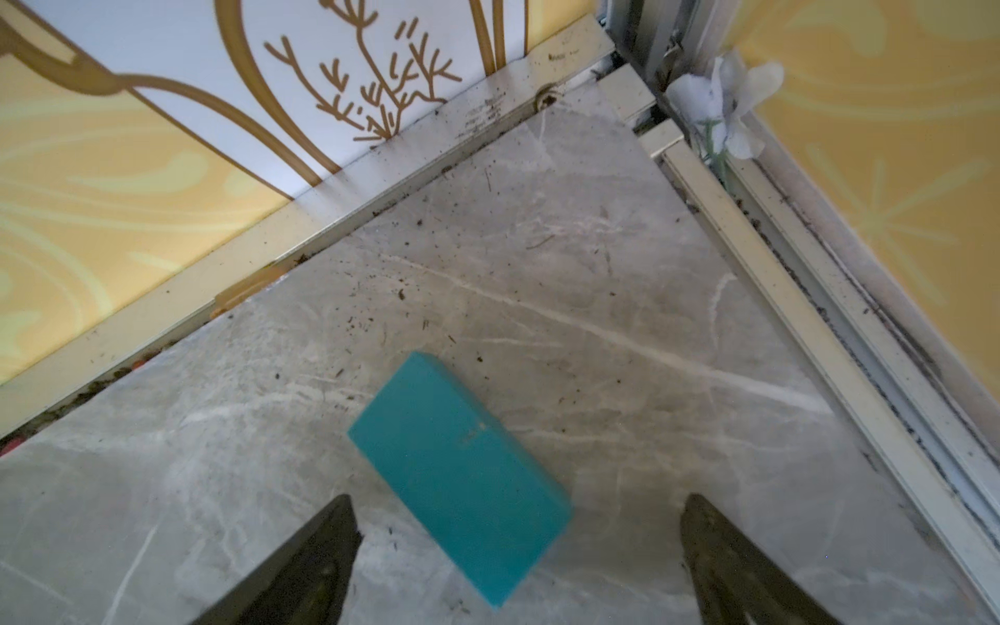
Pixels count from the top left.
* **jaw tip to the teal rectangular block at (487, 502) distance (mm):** 8
